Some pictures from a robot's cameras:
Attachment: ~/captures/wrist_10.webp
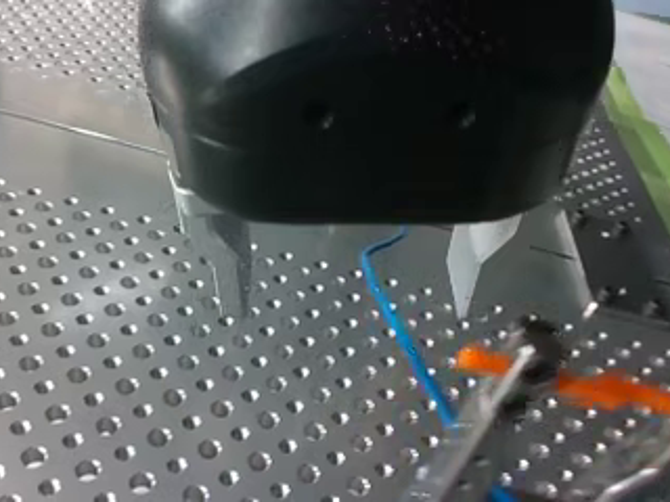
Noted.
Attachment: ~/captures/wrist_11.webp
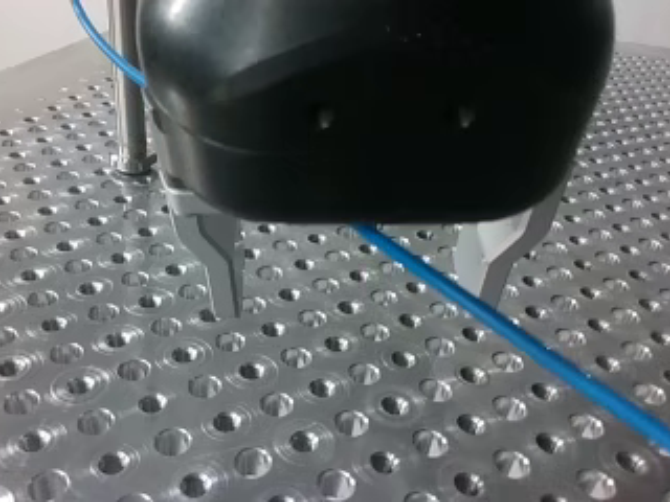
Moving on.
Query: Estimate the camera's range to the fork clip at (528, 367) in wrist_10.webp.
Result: Its depth is about 8.3 cm.
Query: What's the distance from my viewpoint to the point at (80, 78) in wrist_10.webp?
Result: 44.5 cm.
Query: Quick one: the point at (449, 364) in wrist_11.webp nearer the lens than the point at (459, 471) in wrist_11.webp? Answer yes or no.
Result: no
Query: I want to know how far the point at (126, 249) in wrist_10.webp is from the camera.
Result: That's 32.2 cm.
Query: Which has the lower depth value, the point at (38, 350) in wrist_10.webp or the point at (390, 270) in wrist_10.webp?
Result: The point at (38, 350) in wrist_10.webp is closer to the camera.
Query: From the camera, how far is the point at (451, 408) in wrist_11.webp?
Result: Close to 17.0 cm.
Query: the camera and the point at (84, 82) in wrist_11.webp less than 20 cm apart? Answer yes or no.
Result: no
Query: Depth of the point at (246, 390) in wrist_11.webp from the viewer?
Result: It's roughly 16.7 cm from the lens.
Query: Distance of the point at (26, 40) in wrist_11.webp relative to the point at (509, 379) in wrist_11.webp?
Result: They're about 136.5 cm apart.
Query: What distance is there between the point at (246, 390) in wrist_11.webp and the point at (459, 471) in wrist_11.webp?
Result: Straight line: 5.8 cm.
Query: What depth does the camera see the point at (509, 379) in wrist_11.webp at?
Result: 18.4 cm.
